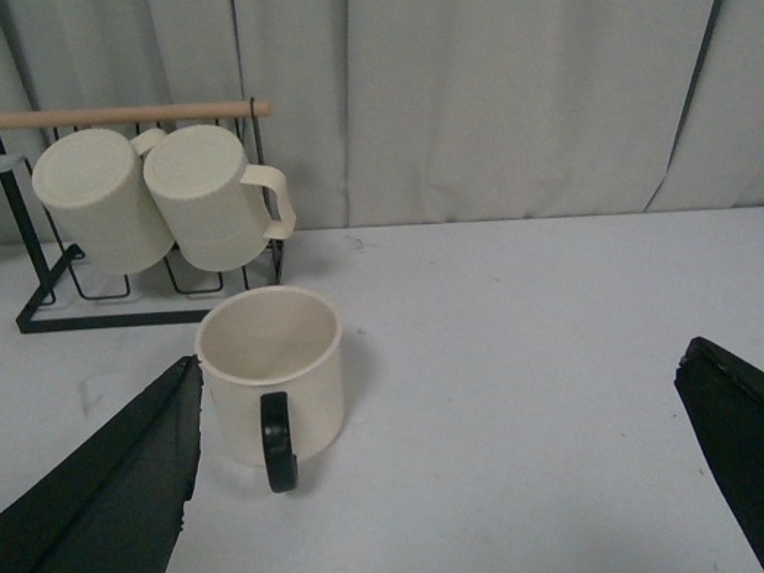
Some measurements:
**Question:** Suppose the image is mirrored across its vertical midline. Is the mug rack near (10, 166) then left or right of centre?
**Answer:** right

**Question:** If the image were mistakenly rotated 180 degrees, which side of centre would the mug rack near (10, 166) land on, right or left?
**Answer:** right

